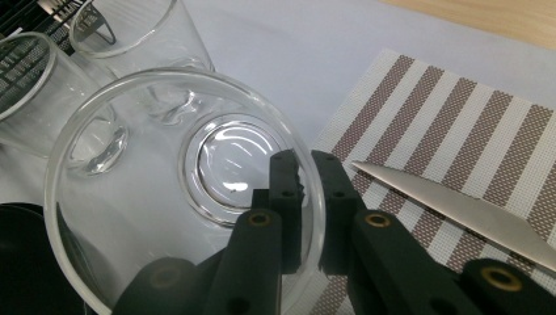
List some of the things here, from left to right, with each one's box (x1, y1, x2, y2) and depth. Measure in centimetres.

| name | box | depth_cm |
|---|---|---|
| black bowl | [0, 203, 93, 315] | 18.1 |
| striped placemat | [292, 51, 556, 314] | 19.7 |
| silver knife | [351, 161, 556, 273] | 15.8 |

